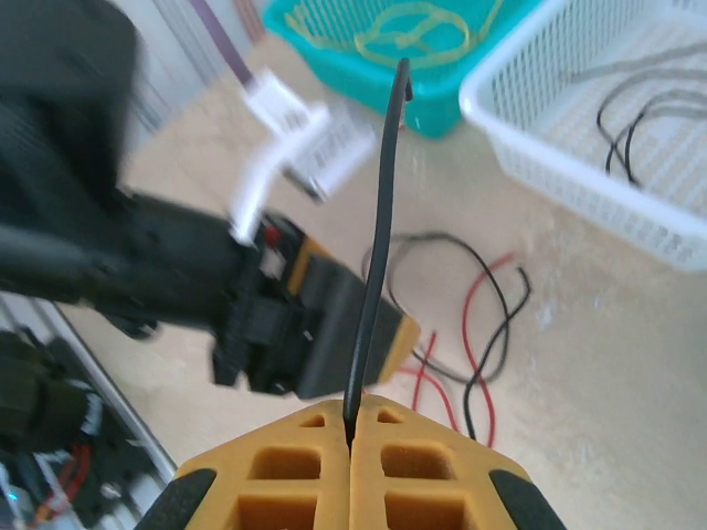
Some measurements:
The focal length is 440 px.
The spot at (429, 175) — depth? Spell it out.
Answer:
forty-six centimetres
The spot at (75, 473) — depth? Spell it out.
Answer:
thirty-nine centimetres
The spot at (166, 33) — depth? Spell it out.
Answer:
sixty-one centimetres
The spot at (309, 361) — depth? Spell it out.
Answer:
nineteen centimetres
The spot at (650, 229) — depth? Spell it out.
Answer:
thirty-two centimetres
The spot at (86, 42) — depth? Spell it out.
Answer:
twelve centimetres
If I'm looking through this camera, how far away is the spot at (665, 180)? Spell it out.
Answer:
thirty-nine centimetres
